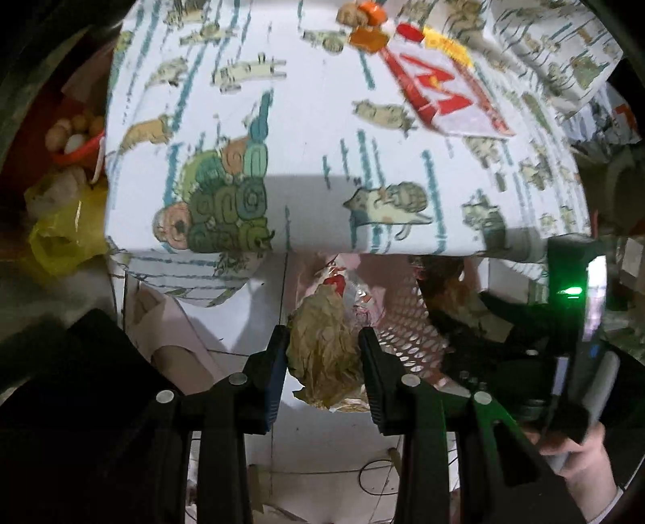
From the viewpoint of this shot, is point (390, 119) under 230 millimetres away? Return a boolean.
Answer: True
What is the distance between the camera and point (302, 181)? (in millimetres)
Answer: 123 millimetres.
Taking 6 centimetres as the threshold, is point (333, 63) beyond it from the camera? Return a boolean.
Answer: True
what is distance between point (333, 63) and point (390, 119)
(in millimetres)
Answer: 64 millimetres.
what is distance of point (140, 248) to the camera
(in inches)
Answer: 4.2 inches.
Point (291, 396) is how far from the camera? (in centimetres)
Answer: 43.9 centimetres.
